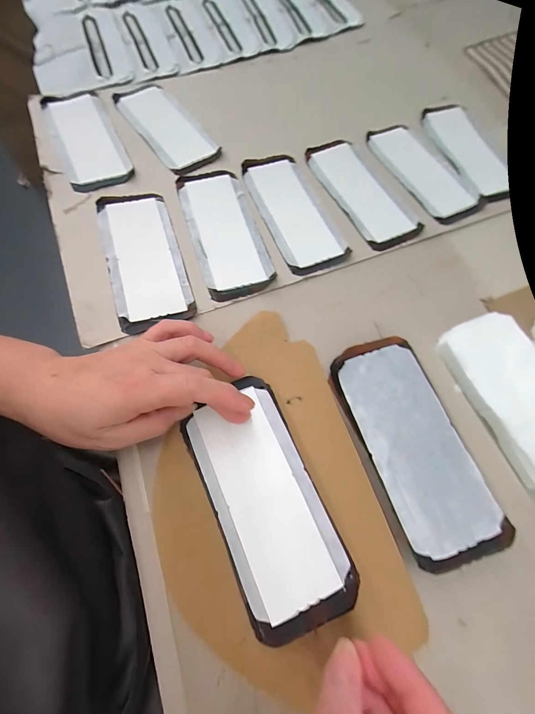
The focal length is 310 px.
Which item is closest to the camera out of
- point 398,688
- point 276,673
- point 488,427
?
point 398,688

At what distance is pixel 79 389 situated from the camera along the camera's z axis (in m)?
0.198

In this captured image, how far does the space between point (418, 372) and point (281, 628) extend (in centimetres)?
20.6

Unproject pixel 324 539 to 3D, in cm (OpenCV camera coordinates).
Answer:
(4.0, 12.6, 21.9)

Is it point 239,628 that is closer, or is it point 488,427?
point 239,628

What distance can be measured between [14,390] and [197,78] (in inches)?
18.64

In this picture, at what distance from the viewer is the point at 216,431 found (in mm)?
242

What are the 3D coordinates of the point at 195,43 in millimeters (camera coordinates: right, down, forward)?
(-119, -517, 502)

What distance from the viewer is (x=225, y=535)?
218mm

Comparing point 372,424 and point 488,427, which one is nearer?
point 372,424

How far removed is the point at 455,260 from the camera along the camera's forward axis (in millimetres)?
334

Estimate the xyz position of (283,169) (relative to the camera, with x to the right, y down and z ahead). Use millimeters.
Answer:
(18, -222, 364)

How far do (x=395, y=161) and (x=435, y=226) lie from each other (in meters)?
0.107

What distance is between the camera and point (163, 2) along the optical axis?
474 mm

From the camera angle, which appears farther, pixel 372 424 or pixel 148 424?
pixel 372 424

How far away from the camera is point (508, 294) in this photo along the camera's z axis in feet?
1.057

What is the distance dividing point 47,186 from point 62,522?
33.2 centimetres

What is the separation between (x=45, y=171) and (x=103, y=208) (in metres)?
0.084

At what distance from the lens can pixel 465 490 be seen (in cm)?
23.0

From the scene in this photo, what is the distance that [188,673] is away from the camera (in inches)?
7.86

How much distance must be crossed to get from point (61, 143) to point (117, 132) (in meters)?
0.070

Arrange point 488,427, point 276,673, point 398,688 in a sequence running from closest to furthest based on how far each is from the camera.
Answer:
1. point 398,688
2. point 276,673
3. point 488,427

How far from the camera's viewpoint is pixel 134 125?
36.8 centimetres
